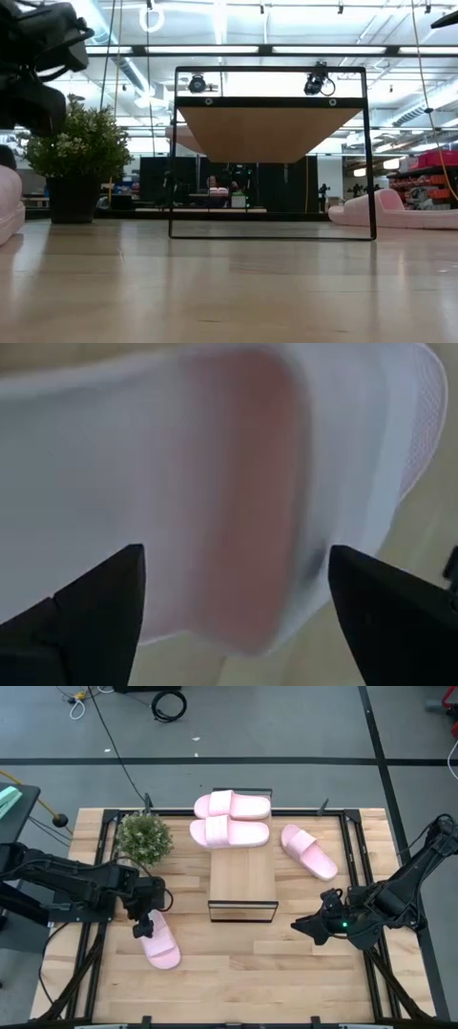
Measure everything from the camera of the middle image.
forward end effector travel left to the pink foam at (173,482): 3.8cm
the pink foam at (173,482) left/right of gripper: Left
